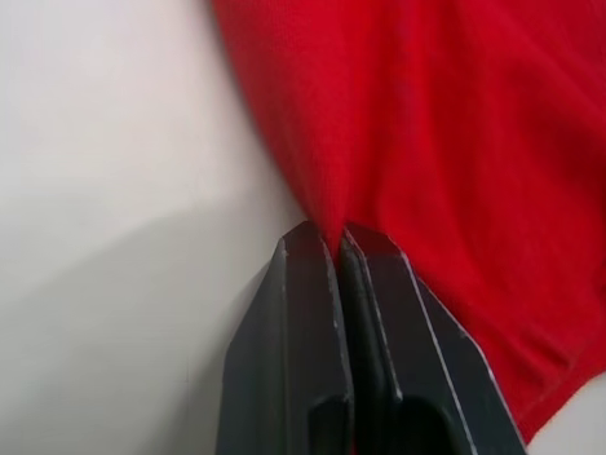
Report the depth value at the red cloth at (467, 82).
12.4 centimeters, roughly.
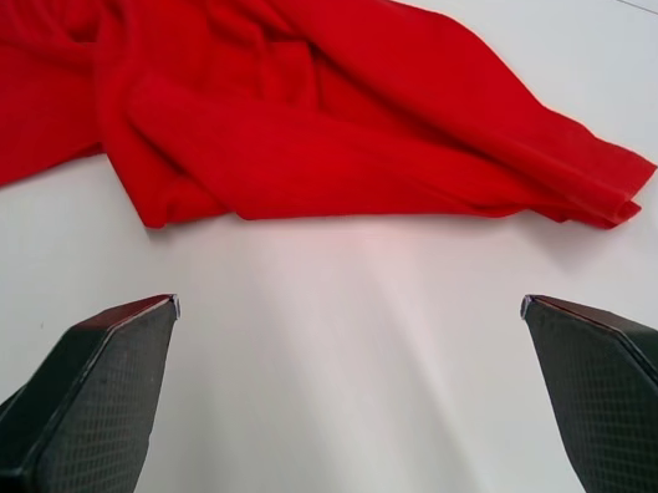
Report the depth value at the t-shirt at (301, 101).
23.3 centimeters, roughly.
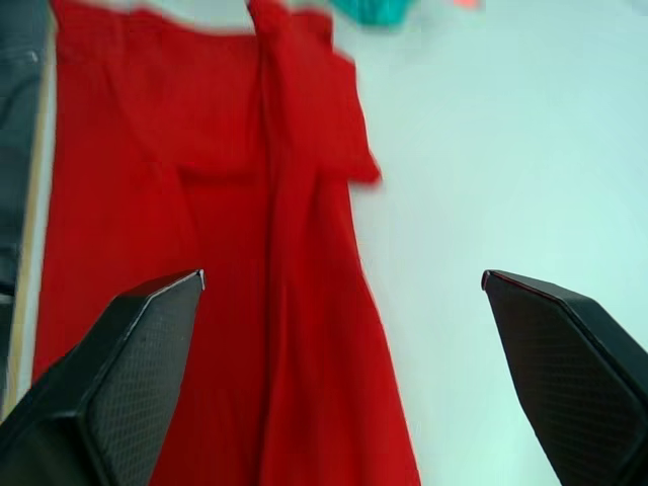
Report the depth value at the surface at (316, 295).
20.6 centimeters, roughly.
